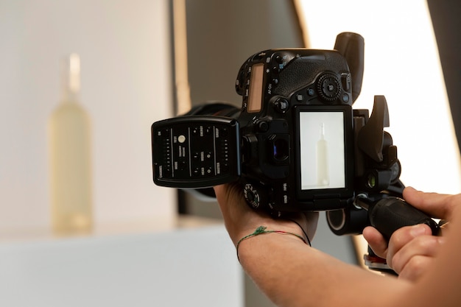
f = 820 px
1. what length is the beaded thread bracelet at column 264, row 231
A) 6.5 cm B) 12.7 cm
A
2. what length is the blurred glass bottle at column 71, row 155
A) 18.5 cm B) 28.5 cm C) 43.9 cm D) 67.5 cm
B
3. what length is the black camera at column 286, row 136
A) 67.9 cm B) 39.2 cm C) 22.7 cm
C
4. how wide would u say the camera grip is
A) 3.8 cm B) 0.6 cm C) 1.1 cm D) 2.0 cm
A
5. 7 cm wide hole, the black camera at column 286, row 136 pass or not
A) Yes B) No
B
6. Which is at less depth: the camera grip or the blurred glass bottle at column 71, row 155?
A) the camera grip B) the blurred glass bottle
A
